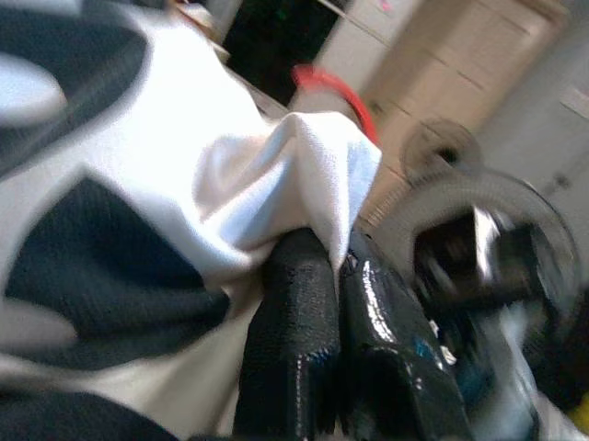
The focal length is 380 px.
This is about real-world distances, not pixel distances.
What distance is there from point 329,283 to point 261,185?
0.025 m

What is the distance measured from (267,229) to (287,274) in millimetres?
14

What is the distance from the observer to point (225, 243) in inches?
2.92

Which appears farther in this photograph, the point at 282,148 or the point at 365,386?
the point at 282,148

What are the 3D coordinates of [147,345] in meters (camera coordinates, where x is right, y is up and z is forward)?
(-0.029, -0.025, 0.073)

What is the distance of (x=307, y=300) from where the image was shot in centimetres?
6.1

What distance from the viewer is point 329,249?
7.1cm

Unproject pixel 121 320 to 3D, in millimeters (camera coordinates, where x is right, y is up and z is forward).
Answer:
(-32, -18, 67)

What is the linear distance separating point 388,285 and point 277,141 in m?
0.038

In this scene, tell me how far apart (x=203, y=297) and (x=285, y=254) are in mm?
21

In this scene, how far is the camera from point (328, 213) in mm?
72

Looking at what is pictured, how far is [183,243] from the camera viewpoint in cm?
7.0

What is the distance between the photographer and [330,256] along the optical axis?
0.230 ft

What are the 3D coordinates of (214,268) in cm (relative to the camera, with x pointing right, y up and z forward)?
(-1.6, -1.0, 7.5)

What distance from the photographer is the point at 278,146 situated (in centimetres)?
8.0

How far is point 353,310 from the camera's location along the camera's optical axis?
2.46 inches

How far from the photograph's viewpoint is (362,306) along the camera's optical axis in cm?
6.2
